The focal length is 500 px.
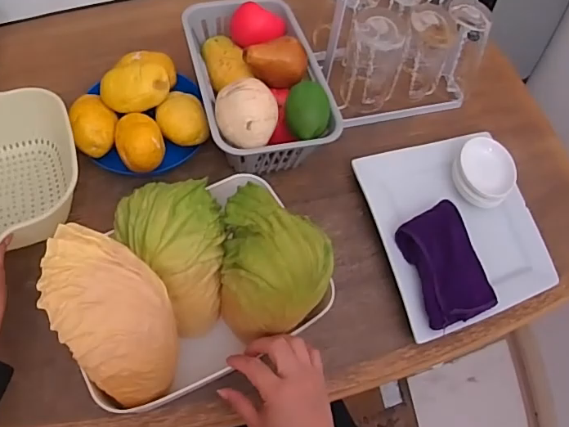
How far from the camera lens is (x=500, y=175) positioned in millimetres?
644

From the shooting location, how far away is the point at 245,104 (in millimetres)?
538

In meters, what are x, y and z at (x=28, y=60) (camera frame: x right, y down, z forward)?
(-0.408, -0.252, 0.712)

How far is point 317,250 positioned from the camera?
415 mm

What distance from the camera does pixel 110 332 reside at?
13.93 inches

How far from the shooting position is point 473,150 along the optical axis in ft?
2.081

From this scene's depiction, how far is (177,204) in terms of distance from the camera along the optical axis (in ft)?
1.377

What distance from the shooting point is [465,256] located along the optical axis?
580mm

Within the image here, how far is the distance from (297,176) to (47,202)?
31.8cm

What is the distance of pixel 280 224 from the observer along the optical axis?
41.0 centimetres

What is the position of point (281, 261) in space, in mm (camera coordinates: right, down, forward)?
(-1, 38, 400)

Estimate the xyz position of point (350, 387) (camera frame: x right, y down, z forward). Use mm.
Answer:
(83, 187, 530)

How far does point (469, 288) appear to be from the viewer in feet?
1.817
